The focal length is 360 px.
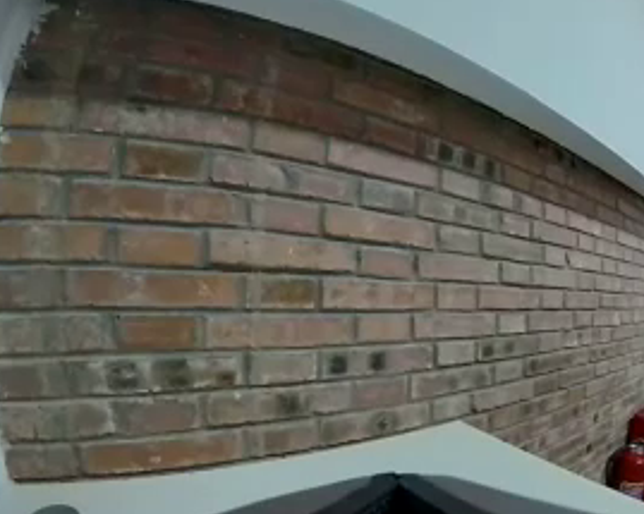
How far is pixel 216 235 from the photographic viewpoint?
1.790ft

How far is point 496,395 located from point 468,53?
0.742 metres

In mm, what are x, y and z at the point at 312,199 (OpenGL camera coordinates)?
(-17, 95, -608)

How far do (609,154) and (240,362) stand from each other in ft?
3.444

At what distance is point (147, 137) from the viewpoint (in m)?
0.514

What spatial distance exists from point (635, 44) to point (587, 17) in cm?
42.6

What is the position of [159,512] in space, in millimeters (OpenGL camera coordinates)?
(-221, -317, -394)

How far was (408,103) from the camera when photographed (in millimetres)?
692

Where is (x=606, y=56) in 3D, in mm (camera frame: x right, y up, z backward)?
(800, 626, -808)

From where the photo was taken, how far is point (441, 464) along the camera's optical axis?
0.524 metres

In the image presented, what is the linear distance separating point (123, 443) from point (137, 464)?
1.57 inches

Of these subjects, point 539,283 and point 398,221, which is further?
point 539,283

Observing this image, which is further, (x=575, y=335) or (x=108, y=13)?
(x=575, y=335)

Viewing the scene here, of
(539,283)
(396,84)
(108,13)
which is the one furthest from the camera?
(539,283)

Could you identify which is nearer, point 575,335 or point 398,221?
point 398,221

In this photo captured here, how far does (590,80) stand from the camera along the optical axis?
2.456 feet

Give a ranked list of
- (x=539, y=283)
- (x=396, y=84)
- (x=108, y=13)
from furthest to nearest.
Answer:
1. (x=539, y=283)
2. (x=396, y=84)
3. (x=108, y=13)

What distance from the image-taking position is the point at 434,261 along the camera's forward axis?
0.701 metres

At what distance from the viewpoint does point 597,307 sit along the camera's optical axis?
3.196 feet

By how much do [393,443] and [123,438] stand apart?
1.486 ft

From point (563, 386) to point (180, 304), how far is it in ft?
3.401

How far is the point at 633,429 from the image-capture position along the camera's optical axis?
3.624ft

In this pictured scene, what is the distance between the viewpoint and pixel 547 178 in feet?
2.862
